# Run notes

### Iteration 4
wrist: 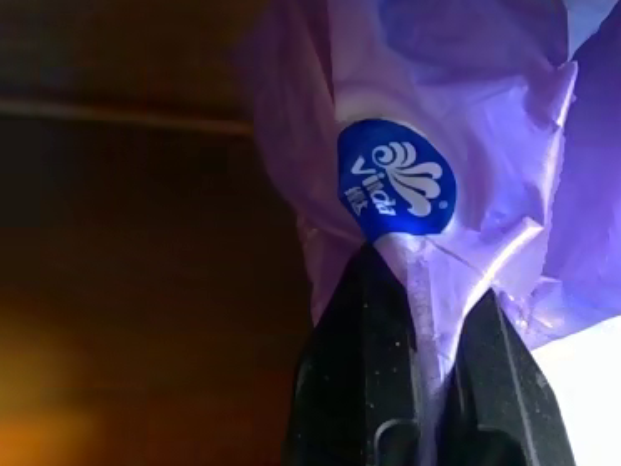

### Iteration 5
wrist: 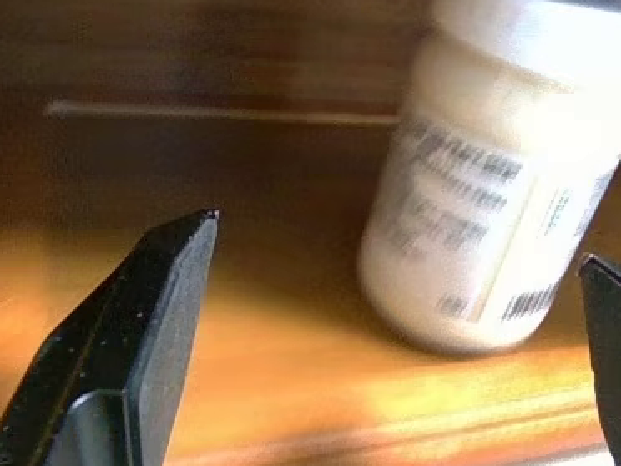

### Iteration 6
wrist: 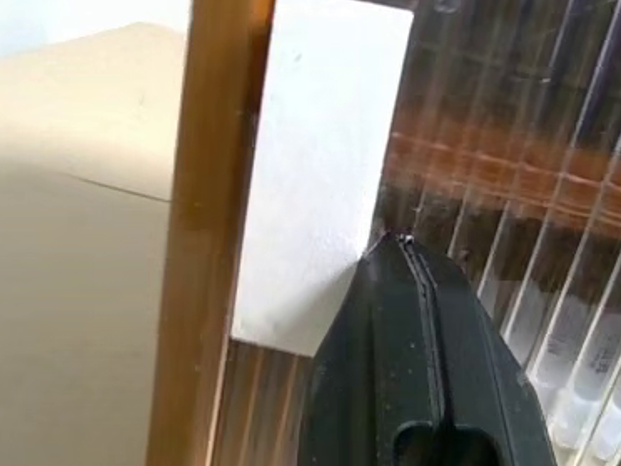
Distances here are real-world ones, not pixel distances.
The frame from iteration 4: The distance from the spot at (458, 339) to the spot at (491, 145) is 3cm.
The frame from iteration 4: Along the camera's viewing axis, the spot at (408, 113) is 10cm out.
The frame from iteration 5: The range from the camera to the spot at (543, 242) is 15cm.
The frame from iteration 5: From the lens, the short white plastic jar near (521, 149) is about 13cm away.
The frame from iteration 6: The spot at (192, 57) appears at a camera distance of 10cm.
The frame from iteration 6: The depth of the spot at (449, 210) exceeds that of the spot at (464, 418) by 4cm.
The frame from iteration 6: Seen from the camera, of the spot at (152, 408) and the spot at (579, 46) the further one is the spot at (152, 408).
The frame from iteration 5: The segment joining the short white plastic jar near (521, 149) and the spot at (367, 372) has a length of 6cm.
